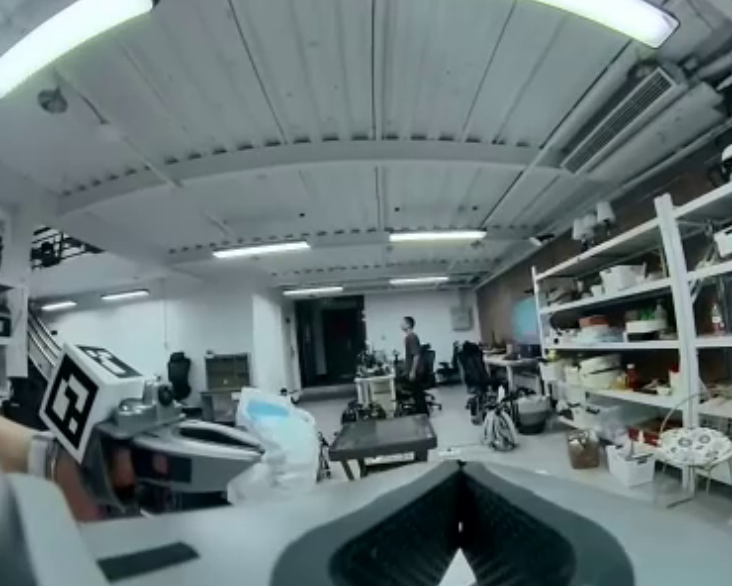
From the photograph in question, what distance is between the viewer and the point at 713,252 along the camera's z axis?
1.194 metres

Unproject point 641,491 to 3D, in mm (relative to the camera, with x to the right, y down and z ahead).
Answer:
(1695, 1322, 1133)

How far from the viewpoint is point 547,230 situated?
3.903 metres

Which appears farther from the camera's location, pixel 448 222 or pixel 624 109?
pixel 448 222

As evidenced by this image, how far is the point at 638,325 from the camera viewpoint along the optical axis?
1.542 metres

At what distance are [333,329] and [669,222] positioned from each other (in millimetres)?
5482

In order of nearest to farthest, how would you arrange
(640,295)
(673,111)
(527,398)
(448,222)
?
1. (673,111)
2. (640,295)
3. (527,398)
4. (448,222)

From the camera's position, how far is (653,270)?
163.7 cm

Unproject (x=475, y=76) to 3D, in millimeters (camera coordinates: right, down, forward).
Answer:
(620, -1465, 1693)

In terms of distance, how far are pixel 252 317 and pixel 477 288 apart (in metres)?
4.199

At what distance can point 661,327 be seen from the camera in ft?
4.749

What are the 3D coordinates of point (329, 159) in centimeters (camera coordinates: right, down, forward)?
(-33.1, -107.2, 244.5)

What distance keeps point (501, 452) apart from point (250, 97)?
3634 millimetres

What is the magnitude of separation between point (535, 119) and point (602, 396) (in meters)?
2.588

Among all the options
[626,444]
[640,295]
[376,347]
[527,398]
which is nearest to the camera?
[626,444]

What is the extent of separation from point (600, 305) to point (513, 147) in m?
1.886

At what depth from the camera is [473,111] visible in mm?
2035

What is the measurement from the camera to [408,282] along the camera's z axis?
543.0cm

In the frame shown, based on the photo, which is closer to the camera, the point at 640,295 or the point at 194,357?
the point at 640,295

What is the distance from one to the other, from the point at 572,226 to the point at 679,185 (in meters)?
1.697

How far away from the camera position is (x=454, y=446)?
2950 mm

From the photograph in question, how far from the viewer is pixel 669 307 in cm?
163.0

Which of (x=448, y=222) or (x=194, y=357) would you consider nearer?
(x=448, y=222)
